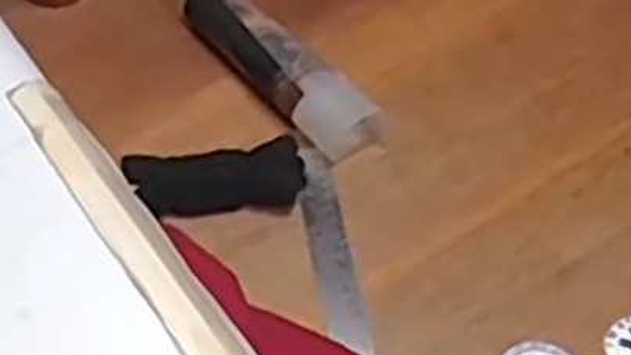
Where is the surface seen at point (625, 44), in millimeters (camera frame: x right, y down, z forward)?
(239, -103, 917)

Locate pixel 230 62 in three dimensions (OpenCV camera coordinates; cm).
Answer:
(-6.4, -8.8, 89.2)

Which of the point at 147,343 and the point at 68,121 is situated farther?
the point at 68,121

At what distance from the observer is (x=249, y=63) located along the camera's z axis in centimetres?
87.4

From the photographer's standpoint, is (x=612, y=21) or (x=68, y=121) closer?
(x=68, y=121)

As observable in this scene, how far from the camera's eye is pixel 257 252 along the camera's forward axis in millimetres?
813

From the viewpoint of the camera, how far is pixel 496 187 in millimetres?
844

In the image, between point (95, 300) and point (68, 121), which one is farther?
point (68, 121)

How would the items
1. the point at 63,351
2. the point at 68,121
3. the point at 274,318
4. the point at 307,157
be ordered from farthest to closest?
1. the point at 307,157
2. the point at 274,318
3. the point at 68,121
4. the point at 63,351

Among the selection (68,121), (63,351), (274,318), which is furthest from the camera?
(274,318)

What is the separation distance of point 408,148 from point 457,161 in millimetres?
36

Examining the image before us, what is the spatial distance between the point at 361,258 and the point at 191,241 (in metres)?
0.12

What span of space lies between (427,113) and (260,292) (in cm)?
19.0

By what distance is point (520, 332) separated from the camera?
0.79 m

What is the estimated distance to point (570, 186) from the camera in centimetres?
85.5

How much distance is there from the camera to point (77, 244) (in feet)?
2.04

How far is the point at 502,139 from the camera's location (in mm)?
865

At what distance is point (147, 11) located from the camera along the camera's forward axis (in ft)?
3.19

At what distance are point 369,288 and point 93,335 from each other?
255mm

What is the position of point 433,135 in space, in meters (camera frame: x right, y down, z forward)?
(0.086, -0.031, 0.867)

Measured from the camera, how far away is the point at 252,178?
83.6cm

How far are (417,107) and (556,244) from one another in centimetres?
14.3

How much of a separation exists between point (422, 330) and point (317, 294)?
0.08m
